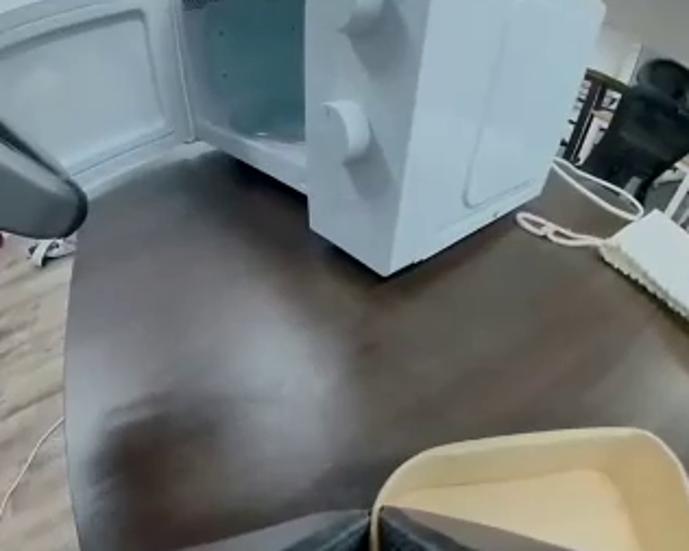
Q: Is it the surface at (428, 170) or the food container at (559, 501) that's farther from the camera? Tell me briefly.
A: That's the surface at (428, 170).
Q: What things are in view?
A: A white microwave, a pale yellow tray, a dark table, a white cord, a white object with a bumpy edge, a black chair and the gripper are in view.
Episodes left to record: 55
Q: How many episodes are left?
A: 55 episodes
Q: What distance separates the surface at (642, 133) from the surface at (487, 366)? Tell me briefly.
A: It's about 1463 mm.
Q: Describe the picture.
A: A white microwave stands with its door open on a dark table, with a pale yellow tray held at the gripper in the foreground.
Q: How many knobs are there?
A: There are two knobs.
